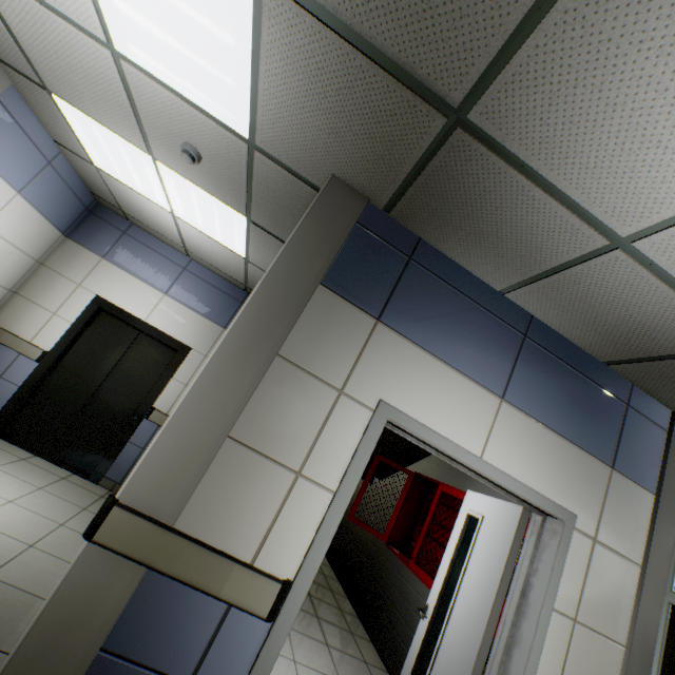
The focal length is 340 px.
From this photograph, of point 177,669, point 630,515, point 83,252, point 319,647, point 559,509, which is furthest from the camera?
point 83,252

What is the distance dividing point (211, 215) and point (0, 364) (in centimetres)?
356

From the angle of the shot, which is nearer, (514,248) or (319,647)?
(514,248)

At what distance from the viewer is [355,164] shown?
2.01 metres

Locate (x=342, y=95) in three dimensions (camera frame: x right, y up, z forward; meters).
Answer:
(0.02, 1.20, 1.67)

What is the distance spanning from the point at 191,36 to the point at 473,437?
2783mm

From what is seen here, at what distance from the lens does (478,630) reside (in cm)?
223

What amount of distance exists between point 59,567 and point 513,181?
13.7 ft

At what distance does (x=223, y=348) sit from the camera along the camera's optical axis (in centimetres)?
180

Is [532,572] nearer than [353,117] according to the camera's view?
No

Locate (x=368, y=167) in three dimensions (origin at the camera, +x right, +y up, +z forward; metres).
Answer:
(0.18, 1.00, 1.98)

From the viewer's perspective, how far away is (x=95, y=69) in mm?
2396

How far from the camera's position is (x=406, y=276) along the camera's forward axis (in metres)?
2.21

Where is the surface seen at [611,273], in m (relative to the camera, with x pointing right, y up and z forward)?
(1.47, 0.34, 1.82)

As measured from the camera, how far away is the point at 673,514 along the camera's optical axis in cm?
243

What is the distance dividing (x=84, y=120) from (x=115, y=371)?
314cm

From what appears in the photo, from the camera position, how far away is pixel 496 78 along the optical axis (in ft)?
4.28

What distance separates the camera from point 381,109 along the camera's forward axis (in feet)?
5.35

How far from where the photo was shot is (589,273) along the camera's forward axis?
189cm

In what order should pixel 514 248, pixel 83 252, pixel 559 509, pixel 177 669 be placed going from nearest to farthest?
pixel 177 669 < pixel 514 248 < pixel 559 509 < pixel 83 252

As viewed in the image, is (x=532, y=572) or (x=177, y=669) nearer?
(x=177, y=669)

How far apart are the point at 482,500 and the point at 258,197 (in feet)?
10.7

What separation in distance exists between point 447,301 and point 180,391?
13.6 feet
